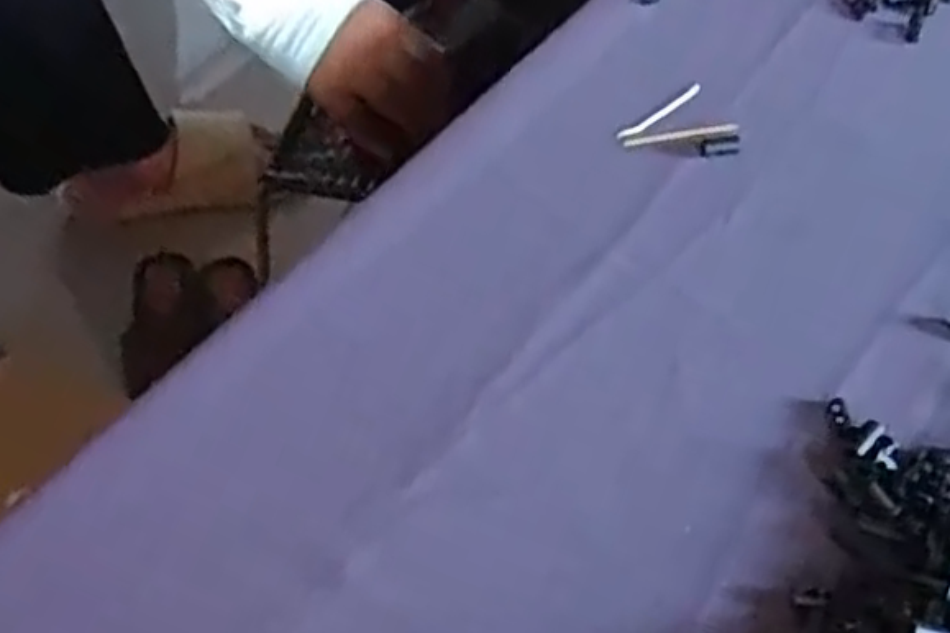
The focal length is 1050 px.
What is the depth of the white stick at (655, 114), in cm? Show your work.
Endpoints: (616, 140), (701, 86)
Actual size ≈ 5.1 cm
Size in the image = √((701 - 616)² + (140 - 86)²) = 101 px
Depth = focal length · actual size / size in the image = 1050 · 5.1 / 101 = 53.0 cm
